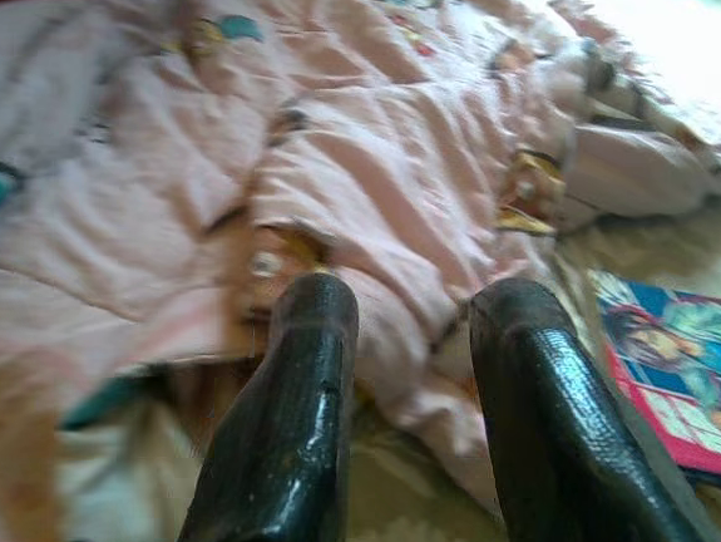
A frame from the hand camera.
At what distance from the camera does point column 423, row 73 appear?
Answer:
54.3 cm
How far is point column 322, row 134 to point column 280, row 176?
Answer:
5.7 cm
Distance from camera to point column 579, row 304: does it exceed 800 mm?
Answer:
No
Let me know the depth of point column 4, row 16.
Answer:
44.1 cm
